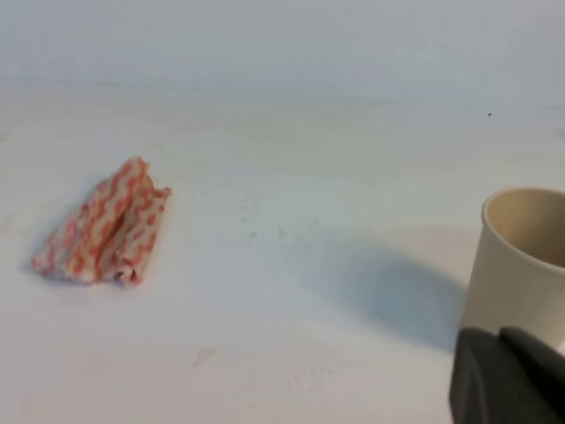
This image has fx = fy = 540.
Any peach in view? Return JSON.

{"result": false}

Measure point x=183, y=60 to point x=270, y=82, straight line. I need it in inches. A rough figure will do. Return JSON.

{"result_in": 4}

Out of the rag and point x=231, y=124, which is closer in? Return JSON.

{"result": "rag"}

